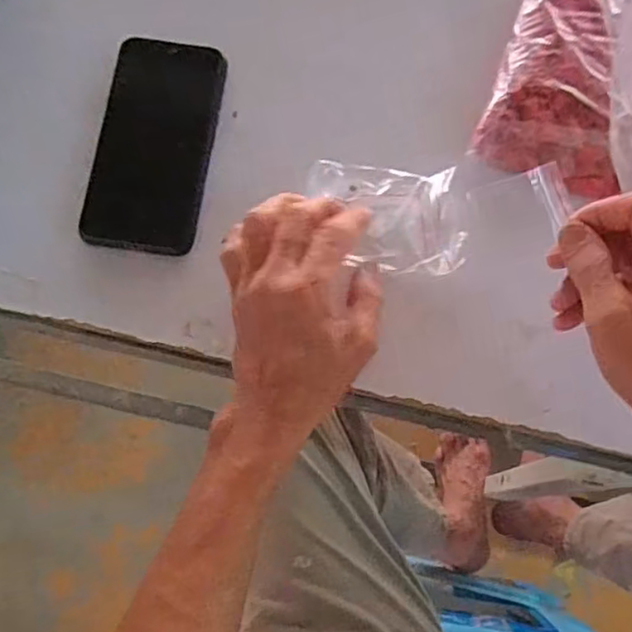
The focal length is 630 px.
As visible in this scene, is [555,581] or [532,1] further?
[555,581]

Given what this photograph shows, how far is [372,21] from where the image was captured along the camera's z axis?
19.98 inches

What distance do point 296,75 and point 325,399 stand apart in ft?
0.84

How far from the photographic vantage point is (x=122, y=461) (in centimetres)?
123.5

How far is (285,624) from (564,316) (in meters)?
0.34

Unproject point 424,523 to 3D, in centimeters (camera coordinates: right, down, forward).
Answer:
(14.3, 27.4, 78.0)

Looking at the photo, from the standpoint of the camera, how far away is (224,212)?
0.46 m

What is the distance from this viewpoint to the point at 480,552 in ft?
2.96

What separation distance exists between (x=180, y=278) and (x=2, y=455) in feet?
3.18

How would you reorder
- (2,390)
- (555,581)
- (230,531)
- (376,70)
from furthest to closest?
(2,390)
(555,581)
(376,70)
(230,531)

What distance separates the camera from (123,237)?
458 mm

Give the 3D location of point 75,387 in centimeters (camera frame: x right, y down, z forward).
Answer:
(-40.7, 13.0, 110.5)

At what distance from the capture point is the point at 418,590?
0.54 meters

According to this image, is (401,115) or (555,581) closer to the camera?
(401,115)

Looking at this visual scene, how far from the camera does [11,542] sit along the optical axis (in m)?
1.21

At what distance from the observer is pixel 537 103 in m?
0.45

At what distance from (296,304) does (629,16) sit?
0.848 feet

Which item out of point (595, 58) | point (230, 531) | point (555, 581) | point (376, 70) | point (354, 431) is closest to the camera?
point (230, 531)

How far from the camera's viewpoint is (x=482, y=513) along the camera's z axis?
2.967ft

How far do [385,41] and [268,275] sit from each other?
0.764 feet

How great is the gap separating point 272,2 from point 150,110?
0.12m

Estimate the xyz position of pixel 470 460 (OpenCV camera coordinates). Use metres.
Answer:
(0.241, 0.225, 0.928)

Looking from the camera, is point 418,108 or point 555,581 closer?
point 418,108
